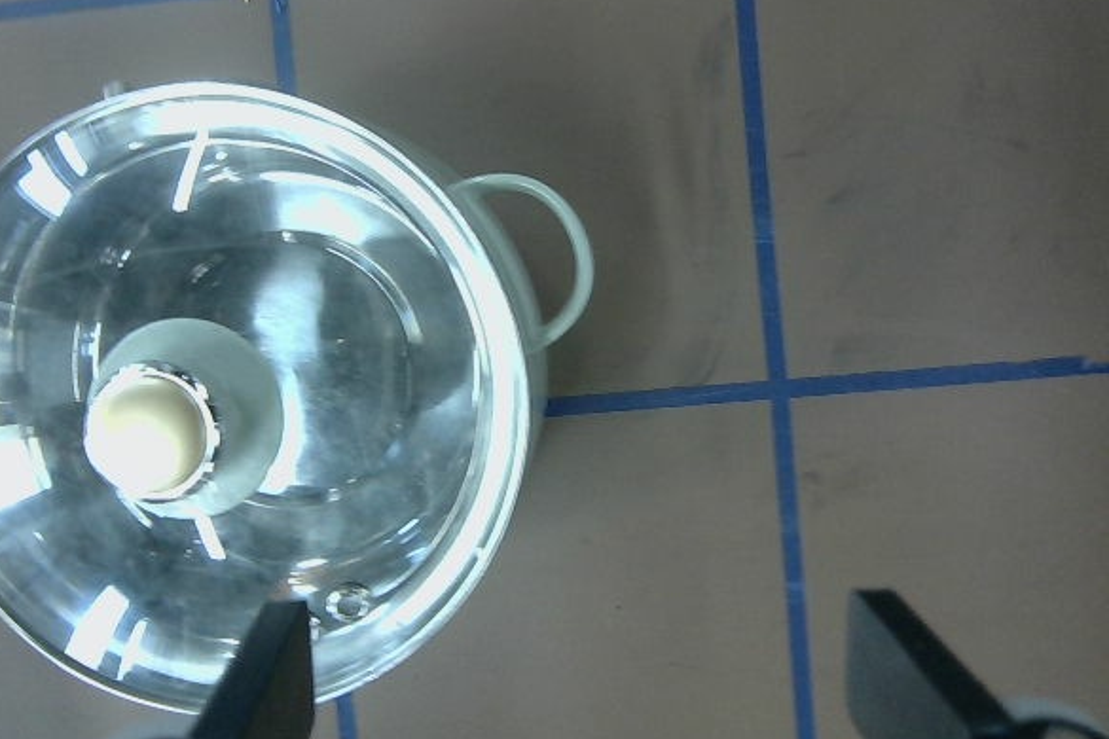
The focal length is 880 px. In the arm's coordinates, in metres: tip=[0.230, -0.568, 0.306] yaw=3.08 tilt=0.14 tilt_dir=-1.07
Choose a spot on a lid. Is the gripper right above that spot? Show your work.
Lid: at (218, 374)
Where the gripper would land: (574, 412)
Error right in the picture ≈ -0.117 m
Error up in the picture ≈ 0.036 m
Picture right, in the arm's axes = (cos(yaw), sin(yaw)) = (cos(3.08), sin(3.08)) = (-0.998, 0.062)
Picture up, in the arm's axes = (-sin(yaw), cos(yaw)) = (-0.062, -0.998)
Move = error right × picture right + error up × picture up = -0.117 × (-0.998, 0.062) + 0.036 × (-0.062, -0.998) = (0.115, -0.043) m
Goal = tip + move = (0.230, -0.568) + (0.115, -0.043) = (0.345, -0.611) m
Distance to move = √(0.115² + (-0.043)²) = 0.123 m
Lined up (within 0.02 m)? 0.123 ≥ 0.02, so no
